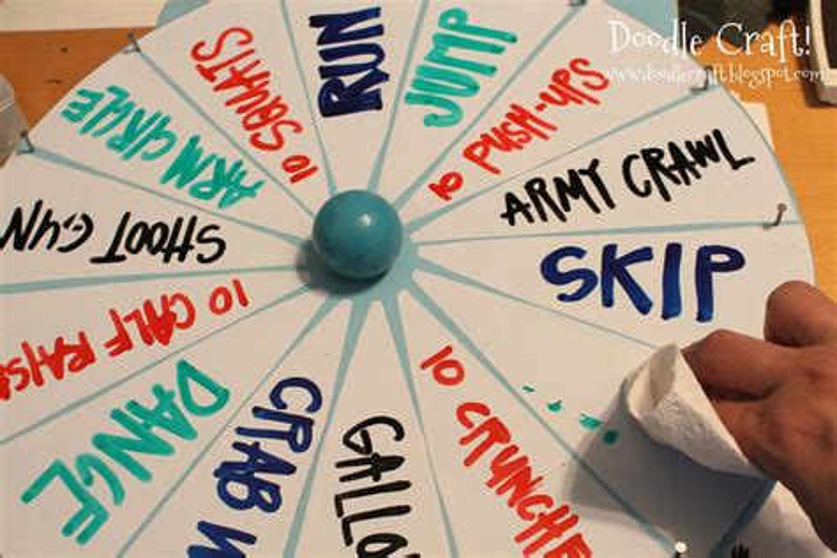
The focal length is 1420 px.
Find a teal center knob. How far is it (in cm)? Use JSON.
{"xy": [357, 235], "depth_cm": 63.1}
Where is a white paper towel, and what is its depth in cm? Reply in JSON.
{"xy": [682, 414], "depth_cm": 57.0}
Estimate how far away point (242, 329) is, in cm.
64.9
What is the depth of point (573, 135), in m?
0.688
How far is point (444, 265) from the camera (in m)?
0.662
